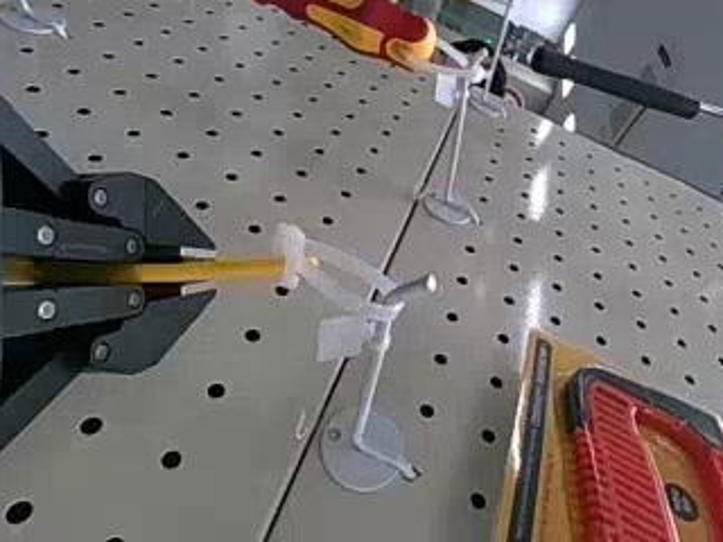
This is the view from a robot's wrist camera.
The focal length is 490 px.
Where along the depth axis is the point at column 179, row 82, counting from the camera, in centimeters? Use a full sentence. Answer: Along the camera's viewing axis, the point at column 179, row 82 is 32.7 centimeters out.
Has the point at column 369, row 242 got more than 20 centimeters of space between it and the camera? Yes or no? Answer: Yes
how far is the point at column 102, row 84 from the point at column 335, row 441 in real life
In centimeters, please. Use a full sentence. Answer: Measured point to point, the point at column 335, row 441 and the point at column 102, row 84 are 25.2 centimeters apart.
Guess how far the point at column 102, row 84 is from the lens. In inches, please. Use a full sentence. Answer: The camera is separated from the point at column 102, row 84 by 11.9 inches.
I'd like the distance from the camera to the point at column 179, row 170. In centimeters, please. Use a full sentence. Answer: The range from the camera to the point at column 179, row 170 is 27.2 centimeters.
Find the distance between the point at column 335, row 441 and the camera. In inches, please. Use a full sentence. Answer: The point at column 335, row 441 appears at a camera distance of 7.5 inches.
